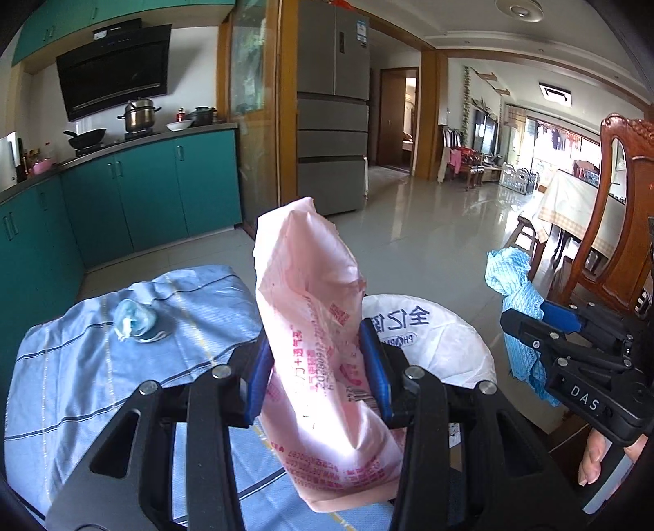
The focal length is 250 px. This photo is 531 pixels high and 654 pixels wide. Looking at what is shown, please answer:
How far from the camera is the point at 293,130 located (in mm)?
1275

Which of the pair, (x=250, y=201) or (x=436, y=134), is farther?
(x=436, y=134)

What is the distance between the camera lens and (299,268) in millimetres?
107

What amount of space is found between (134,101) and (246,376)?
1.974m

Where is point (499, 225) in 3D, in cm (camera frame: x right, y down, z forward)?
(199.3, -40.6, 219.5)

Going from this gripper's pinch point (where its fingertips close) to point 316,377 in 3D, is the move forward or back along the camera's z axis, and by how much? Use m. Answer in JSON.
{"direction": "back", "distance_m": 0.050}

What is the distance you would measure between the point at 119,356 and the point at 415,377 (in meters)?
0.384

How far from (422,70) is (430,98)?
0.555 m

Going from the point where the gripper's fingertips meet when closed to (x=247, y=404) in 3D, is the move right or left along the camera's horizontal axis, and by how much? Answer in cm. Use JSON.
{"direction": "left", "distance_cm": 2.2}

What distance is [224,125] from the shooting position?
4.674ft

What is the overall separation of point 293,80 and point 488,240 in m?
1.963

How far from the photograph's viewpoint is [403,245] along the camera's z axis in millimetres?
1701

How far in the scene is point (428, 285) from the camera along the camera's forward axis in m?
1.299

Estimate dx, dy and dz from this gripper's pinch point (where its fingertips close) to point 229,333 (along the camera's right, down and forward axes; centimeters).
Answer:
(-12.2, 6.4, 19.7)

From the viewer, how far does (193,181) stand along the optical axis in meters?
1.480

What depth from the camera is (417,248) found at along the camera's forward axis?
5.463 feet

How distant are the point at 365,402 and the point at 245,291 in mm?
365

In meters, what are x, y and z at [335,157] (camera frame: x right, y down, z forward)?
(0.146, -0.823, 1.858)

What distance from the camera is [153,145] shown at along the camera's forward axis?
1208 mm

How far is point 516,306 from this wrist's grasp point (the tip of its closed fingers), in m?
0.145

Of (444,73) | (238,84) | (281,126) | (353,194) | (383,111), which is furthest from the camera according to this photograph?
(383,111)

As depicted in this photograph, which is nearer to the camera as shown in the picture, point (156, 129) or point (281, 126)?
point (281, 126)

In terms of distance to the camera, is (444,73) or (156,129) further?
(444,73)

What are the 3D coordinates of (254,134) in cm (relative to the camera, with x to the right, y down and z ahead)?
(-36.6, -74.8, 131.1)

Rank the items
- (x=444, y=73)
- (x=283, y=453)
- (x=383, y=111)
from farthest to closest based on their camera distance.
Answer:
(x=383, y=111), (x=444, y=73), (x=283, y=453)

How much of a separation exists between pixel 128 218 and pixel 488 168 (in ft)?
17.968

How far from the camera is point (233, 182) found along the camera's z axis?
1654 millimetres
